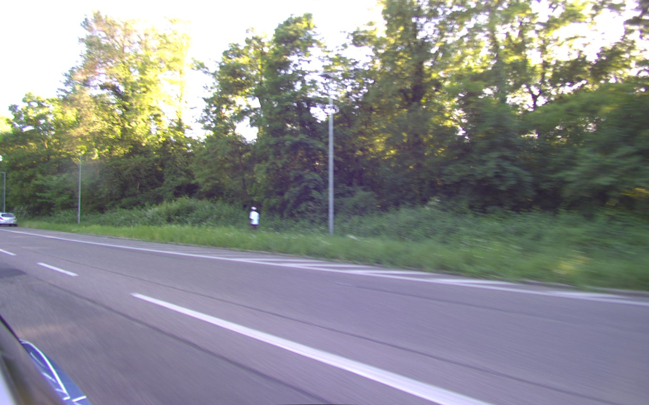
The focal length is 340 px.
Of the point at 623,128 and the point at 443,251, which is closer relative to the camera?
the point at 443,251

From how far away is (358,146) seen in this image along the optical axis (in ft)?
76.3

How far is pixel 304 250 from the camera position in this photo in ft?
39.8

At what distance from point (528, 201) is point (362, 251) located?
31.3ft

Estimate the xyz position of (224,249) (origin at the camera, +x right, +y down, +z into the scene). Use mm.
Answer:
(-3812, 1891, 13593)

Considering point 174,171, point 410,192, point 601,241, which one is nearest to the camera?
point 601,241

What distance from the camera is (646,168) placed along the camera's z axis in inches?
435

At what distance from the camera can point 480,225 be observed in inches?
543

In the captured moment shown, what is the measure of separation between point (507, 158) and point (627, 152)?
12.7ft

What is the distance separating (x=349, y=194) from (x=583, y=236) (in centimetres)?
1201

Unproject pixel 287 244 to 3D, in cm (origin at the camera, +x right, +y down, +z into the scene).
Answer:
(-121, 161, 1279)

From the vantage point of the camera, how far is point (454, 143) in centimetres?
1933

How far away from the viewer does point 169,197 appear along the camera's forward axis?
34756 millimetres

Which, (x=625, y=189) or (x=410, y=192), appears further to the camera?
(x=410, y=192)

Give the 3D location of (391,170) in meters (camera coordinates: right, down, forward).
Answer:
(4.28, -1.81, 20.01)

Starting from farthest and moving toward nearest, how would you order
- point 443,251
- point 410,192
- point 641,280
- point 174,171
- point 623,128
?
point 174,171
point 410,192
point 623,128
point 443,251
point 641,280

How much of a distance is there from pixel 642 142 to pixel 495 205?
686cm

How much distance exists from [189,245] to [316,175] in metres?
8.36

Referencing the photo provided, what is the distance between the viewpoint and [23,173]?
4998 centimetres

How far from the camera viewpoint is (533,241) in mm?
11826

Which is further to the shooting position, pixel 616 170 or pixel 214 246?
pixel 214 246

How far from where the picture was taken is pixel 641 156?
11105 millimetres

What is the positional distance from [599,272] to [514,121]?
866 centimetres
